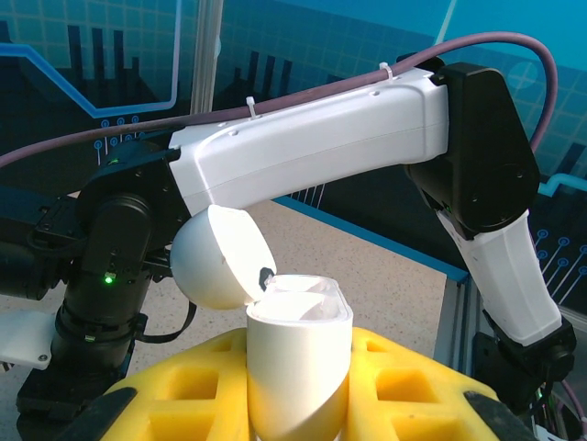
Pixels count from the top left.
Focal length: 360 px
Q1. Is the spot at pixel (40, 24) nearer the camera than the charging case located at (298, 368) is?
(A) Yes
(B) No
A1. B

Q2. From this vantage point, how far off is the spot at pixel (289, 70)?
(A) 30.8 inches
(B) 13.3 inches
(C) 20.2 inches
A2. A

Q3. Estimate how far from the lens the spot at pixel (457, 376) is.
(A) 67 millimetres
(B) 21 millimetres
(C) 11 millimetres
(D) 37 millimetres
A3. A

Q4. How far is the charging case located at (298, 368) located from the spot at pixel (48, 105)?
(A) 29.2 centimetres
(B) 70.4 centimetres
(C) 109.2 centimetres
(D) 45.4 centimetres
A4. B

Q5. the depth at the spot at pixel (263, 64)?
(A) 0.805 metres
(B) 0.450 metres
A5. A

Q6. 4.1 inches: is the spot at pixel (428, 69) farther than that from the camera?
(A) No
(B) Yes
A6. B

